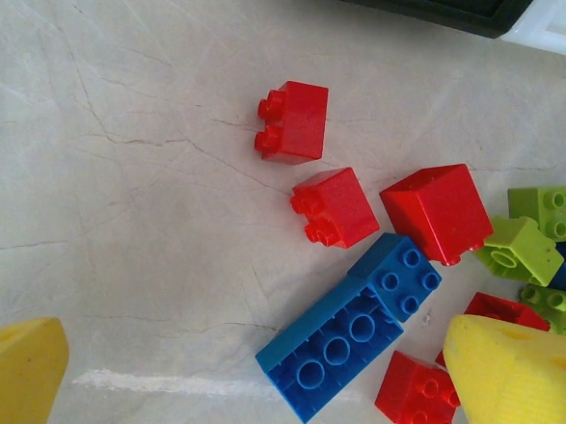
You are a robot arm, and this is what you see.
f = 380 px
<question>Side offset from my fingertips to the smaller blue brick at (402,275) (millimetres)? Use signs: + is right.</question>
<answer>73</answer>
<question>how far sideways is the lime green lego at (518,252) from the tool tip
(in millimetres) Positive means right.</question>
<answer>133</answer>
<question>Is the lime green brick at (545,301) further left than the gripper is? Yes or no?</question>
<answer>no</answer>
<question>What is the projected distance from the fingertips to the lime green brick at (545,301) along the approach direction (millimetres)?</question>
<answer>96</answer>
